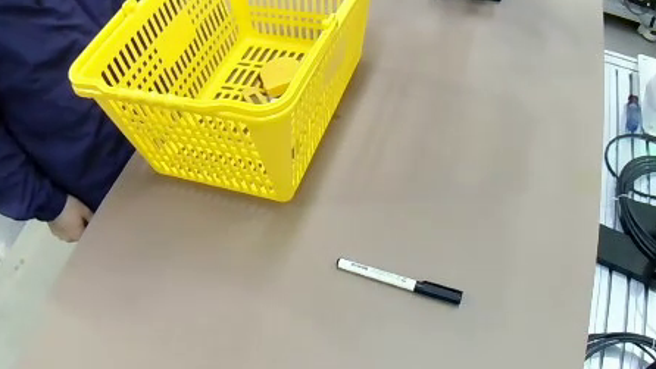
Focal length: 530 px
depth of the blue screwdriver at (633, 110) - 884 millimeters.
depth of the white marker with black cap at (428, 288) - 547 millimeters.
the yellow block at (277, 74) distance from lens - 685 millimeters.
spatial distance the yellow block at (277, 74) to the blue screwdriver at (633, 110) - 635 millimeters.
